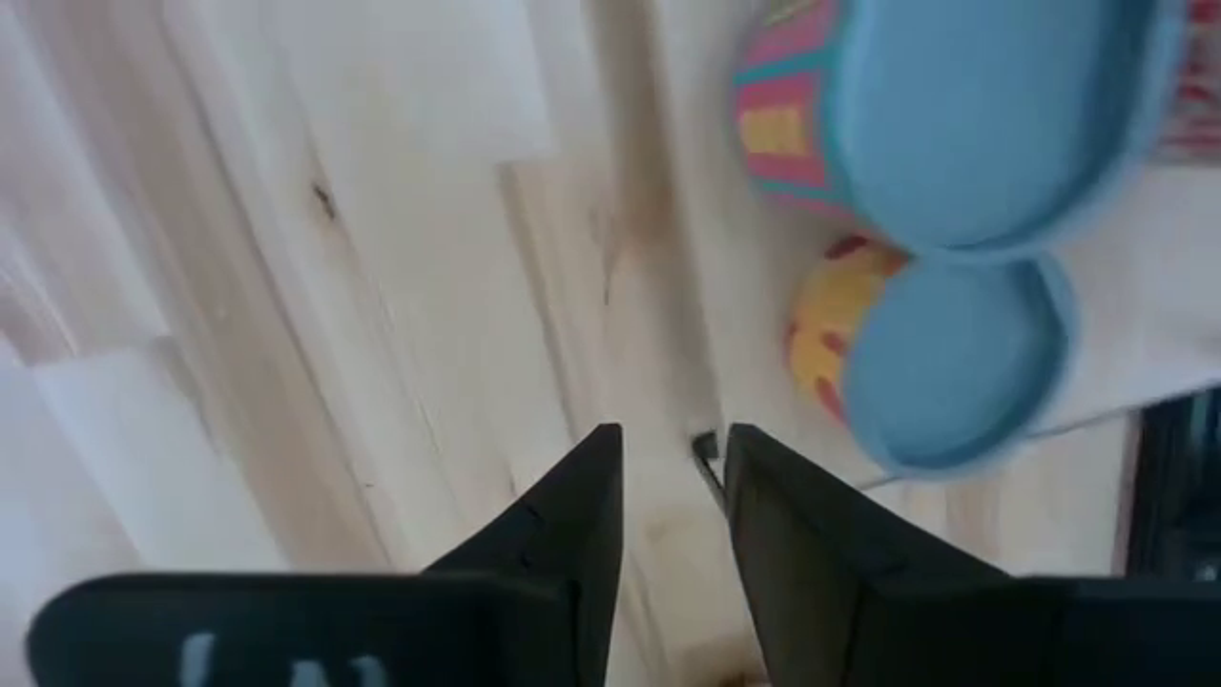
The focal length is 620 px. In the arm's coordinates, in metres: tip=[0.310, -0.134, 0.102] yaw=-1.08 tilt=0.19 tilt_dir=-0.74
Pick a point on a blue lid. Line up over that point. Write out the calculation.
Blue lid: at (947, 403)
Spot straight below the gripper: (590, 310)
Error right in the picture ~ 0.104 m
Error up in the picture ~ -0.022 m
Picture right, in the arm's axes = (cos(yaw), sin(yaw)) = (cos(-1.08), sin(-1.08)) = (0.471, -0.882)
Picture up, in the arm's axes = (-sin(yaw), cos(yaw)) = (0.882, 0.471)
Move = error right * picture right + error up * picture up = 0.104 * (0.471, -0.882) + (-0.022) * (0.882, 0.471) = (0.030, -0.102) m
New position = tip + move = (0.310, -0.134) + (0.030, -0.102) = (0.340, -0.236) m
Distance to move = sqrt(0.030**2 + (-0.102)**2) = 0.106 m
Already lined up (within 0.02 m)? 0.106 >= 0.02, so no
